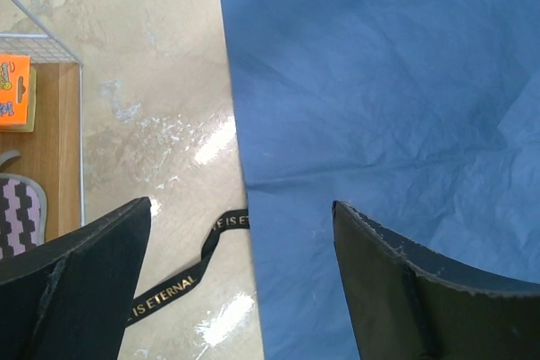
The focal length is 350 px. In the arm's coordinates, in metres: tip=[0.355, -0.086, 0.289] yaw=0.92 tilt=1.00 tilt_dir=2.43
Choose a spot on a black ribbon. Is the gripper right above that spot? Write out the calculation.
Black ribbon: pixel (185, 280)
Spot straight below the gripper: (226, 204)
Error right in the picture ≈ -0.045 m
Error up in the picture ≈ -0.087 m
Picture right, in the arm's axes = (cos(yaw), sin(yaw)) = (cos(0.92), sin(0.92)) = (0.606, 0.796)
Picture up, in the arm's axes = (-sin(yaw), cos(yaw)) = (-0.796, 0.606)
Move = error right × picture right + error up × picture up = -0.045 × (0.606, 0.796) + (-0.087) × (-0.796, 0.606) = (0.042, -0.089) m
New position = tip + move = (0.355, -0.086) + (0.042, -0.089) = (0.397, -0.175) m
Length of the move = √(0.042² + (-0.089)²) = 0.098 m
Lined up (within 0.02 m)? 0.098 ≥ 0.02, so no
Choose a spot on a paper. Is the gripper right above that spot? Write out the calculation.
Paper: pixel (385, 88)
Spot straight below the gripper: (226, 204)
Error right in the picture ≈ 0.211 m
Error up in the picture ≈ 0.154 m
Picture right, in the arm's axes = (cos(yaw), sin(yaw)) = (cos(0.92), sin(0.92)) = (0.606, 0.796)
Picture up, in the arm's axes = (-sin(yaw), cos(yaw)) = (-0.796, 0.606)
Move = error right × picture right + error up × picture up = 0.211 × (0.606, 0.796) + 0.154 × (-0.796, 0.606) = (0.005, 0.261) m
New position = tip + move = (0.355, -0.086) + (0.005, 0.261) = (0.360, 0.175) m
Length of the move = √(0.005² + 0.261²) = 0.261 m
Lined up (within 0.02 m)? 0.261 ≥ 0.02, so no
